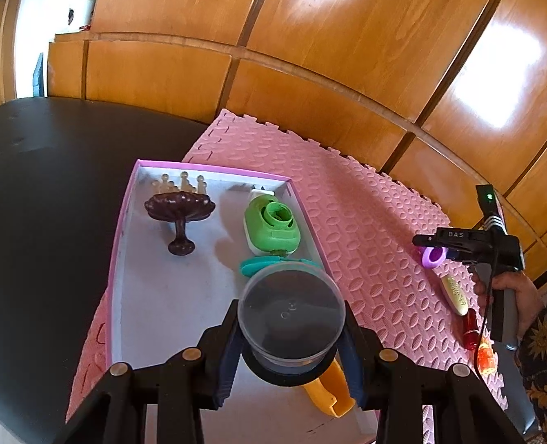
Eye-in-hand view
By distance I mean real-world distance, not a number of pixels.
Input: Straight-line distance, the spot at pixel 454,332 to the spot at pixel 283,301?
Output: 13.6 inches
Input: Which is the closer of the two, the spot at pixel 148,162 or the spot at pixel 357,360?
Output: The spot at pixel 357,360
Input: The spot at pixel 454,332: more than 20 inches from the lens or not?
Output: No
Input: From the camera's point of view, which is nearer: the spot at pixel 283,301 or the pink-rimmed tray at 122,241?
Output: The spot at pixel 283,301
Input: depth of the spot at pixel 304,437
Output: 5.5 inches
Input: If I'm looking through this camera, how far away is the spot at pixel 276,277?
Output: 4.1 inches
Input: Can you measure the spot at pixel 205,101 to the pink-rimmed tray at 122,241?
Output: 14.8 inches
Input: how far away is the spot at pixel 205,101 from the camera in this shot
Output: 18.1 inches
